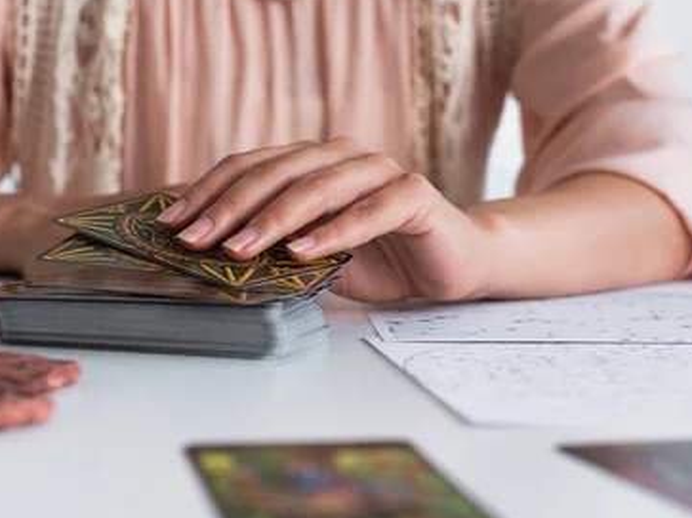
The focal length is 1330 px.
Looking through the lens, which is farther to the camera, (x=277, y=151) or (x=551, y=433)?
(x=277, y=151)

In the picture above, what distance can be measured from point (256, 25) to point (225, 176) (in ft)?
2.12

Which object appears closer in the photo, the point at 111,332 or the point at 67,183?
the point at 111,332

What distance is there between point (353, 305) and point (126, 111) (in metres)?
0.56

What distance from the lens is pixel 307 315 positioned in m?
0.74

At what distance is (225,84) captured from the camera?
54.6 inches

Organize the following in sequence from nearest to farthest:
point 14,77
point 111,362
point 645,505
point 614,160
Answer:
point 645,505 → point 111,362 → point 614,160 → point 14,77

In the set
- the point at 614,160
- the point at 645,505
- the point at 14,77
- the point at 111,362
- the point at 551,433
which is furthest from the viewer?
the point at 14,77

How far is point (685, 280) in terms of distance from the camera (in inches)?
44.6

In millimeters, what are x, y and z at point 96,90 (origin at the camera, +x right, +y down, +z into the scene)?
(-256, -173, 1361)

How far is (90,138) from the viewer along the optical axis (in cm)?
136

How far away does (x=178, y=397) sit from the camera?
23.7 inches

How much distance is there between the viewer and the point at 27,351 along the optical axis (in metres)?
0.73

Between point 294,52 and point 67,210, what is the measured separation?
44 centimetres

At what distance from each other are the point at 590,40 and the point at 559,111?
7cm

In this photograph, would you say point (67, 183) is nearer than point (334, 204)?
No

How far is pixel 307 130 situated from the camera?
1.39m

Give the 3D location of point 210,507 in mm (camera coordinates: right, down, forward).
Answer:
(-43, 80, 425)

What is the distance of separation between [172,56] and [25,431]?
2.96 ft

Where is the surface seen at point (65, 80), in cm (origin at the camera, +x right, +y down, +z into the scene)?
(-29, -18, 136)

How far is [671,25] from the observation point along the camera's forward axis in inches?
114

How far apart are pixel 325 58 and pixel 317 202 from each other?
66 cm

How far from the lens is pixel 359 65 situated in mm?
1378
